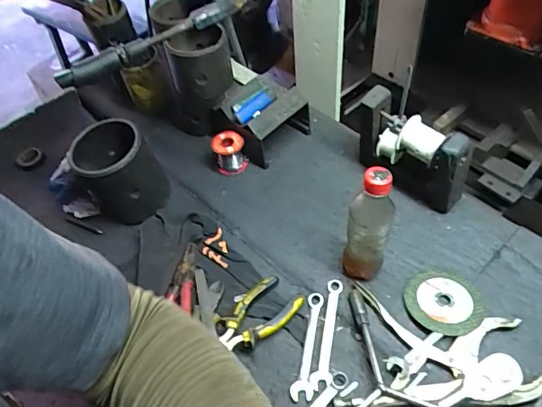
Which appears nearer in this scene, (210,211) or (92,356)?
(92,356)

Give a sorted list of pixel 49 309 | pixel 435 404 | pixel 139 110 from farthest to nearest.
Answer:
1. pixel 139 110
2. pixel 435 404
3. pixel 49 309

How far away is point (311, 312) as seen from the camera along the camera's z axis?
61.8cm

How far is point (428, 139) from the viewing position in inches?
25.56

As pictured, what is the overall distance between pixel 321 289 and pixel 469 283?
0.199 metres

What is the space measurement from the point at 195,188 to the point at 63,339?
1.721ft

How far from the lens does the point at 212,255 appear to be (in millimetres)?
684

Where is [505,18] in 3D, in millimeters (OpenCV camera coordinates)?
(394, -311, 766)

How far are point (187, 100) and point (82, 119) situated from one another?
275 millimetres

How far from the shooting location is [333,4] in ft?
2.764

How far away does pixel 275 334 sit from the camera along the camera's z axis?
601 mm

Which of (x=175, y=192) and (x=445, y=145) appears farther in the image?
(x=175, y=192)

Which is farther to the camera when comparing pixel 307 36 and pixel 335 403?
pixel 307 36

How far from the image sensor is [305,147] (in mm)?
810

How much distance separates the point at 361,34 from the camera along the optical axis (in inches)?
88.82

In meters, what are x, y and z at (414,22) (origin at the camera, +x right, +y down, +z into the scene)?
(0.342, -0.433, 1.089)

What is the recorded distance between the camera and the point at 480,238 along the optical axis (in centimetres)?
66.2

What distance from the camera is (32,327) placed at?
25.1cm

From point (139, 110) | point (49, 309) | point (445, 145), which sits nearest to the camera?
point (49, 309)

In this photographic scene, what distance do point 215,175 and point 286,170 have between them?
128 mm

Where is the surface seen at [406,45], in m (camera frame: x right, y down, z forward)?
(0.360, -0.419, 1.208)

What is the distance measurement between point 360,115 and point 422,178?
685 millimetres

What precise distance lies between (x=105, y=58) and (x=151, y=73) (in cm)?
20.9
